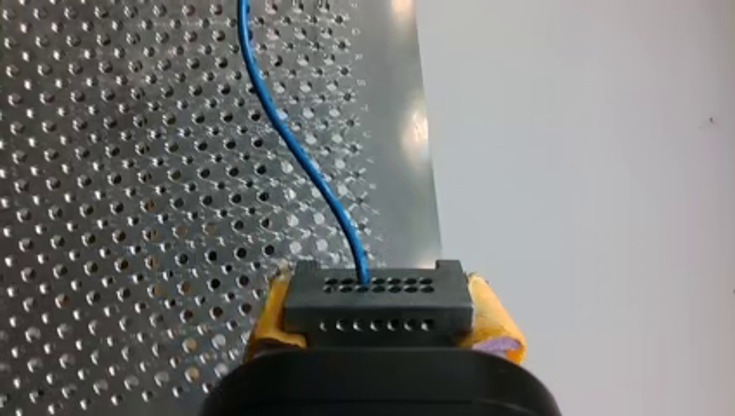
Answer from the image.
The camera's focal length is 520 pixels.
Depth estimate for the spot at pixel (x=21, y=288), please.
13.9 in.
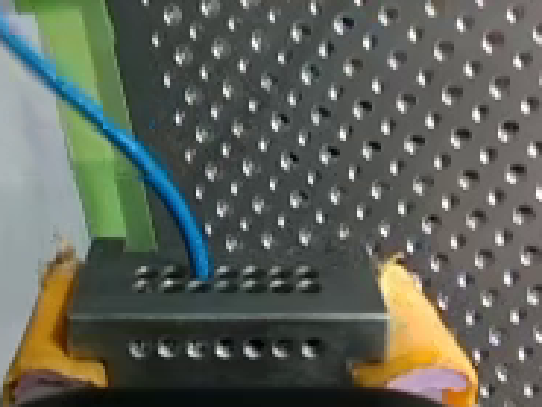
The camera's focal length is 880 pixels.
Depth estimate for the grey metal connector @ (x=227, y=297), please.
4.5 in.
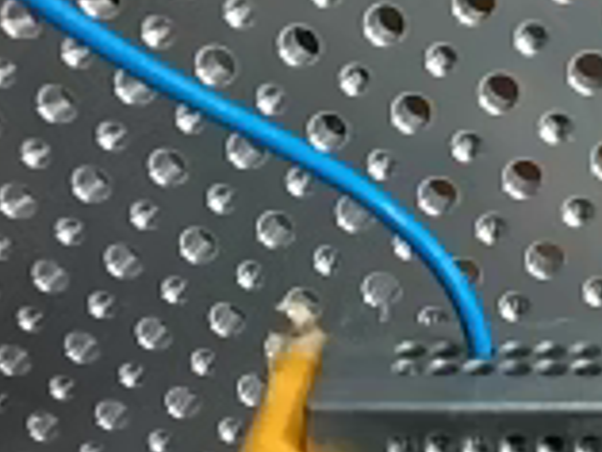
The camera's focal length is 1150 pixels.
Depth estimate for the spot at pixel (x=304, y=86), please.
10.1 in.
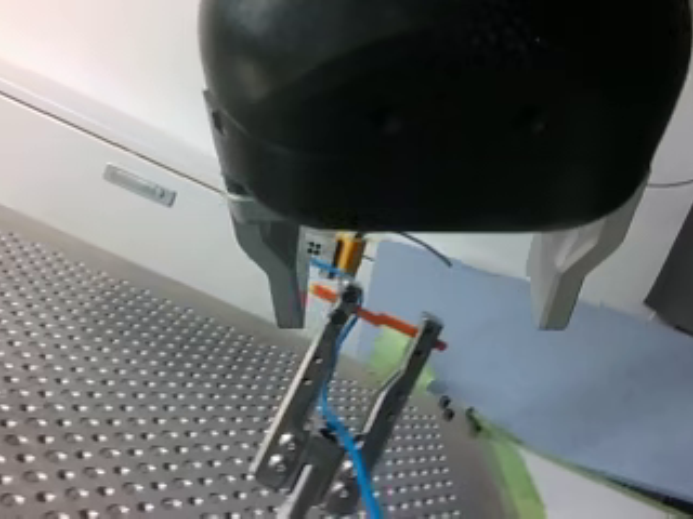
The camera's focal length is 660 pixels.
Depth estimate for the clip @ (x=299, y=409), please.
7.1 in.
